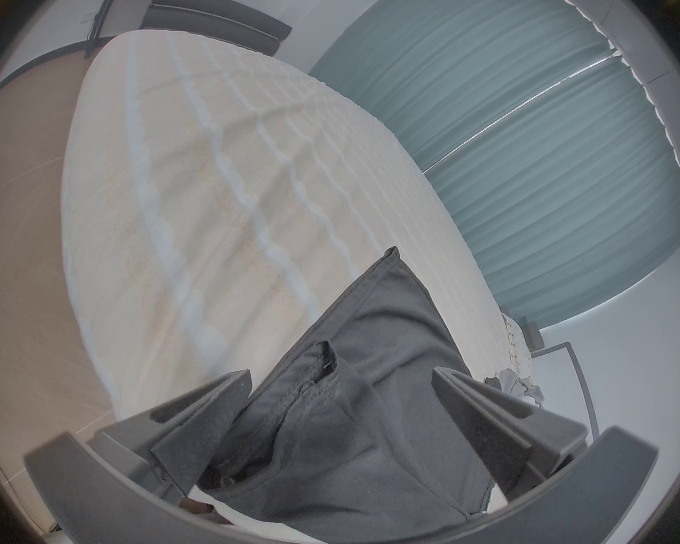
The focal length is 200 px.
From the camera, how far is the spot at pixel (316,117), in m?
Roughly 0.354 meters.

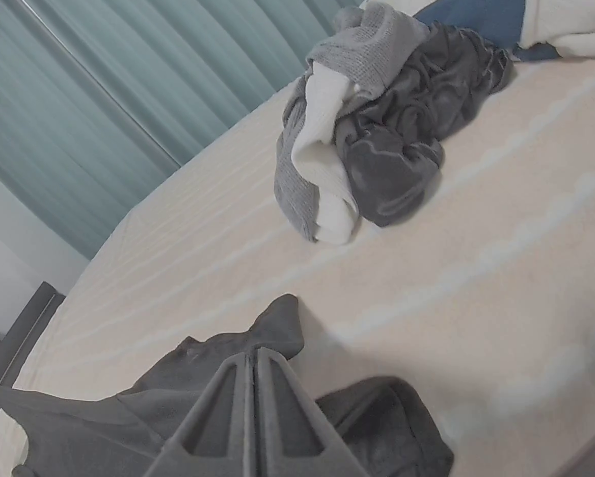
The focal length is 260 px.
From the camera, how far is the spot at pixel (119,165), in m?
Roughly 1.528 meters.

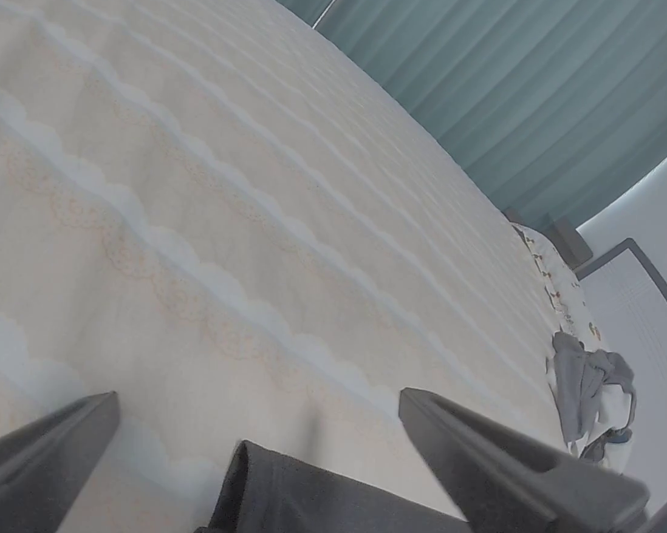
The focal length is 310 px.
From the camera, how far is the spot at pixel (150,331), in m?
Roughly 0.104 meters.

